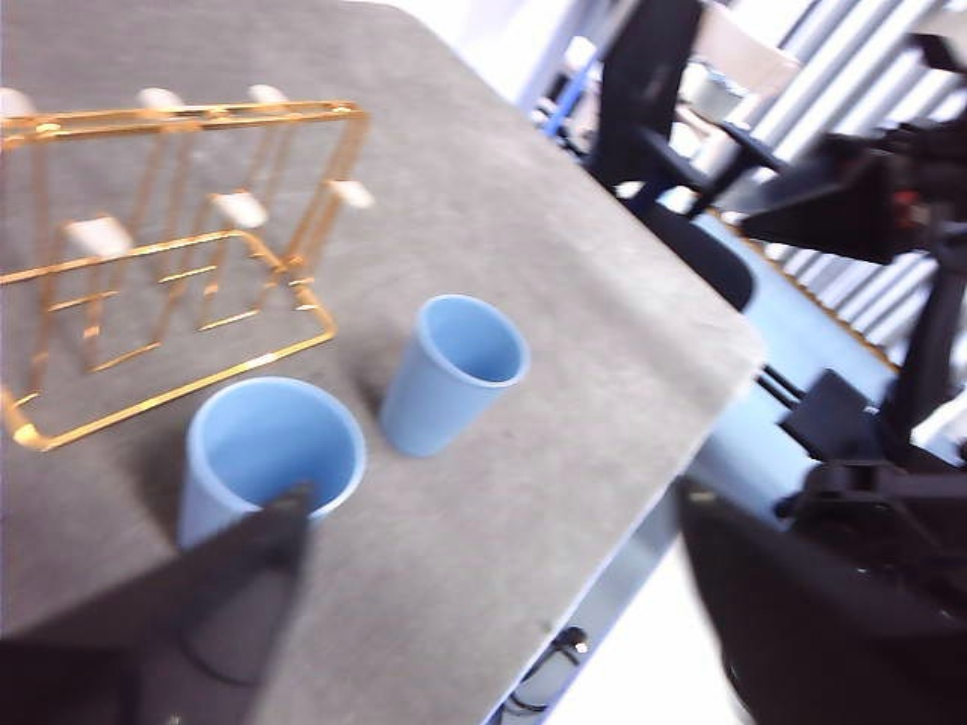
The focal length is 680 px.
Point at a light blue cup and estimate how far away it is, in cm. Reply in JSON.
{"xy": [469, 354], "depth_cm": 49.1}
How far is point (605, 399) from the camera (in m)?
0.675
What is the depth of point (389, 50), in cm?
95.7
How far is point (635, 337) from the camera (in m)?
0.780
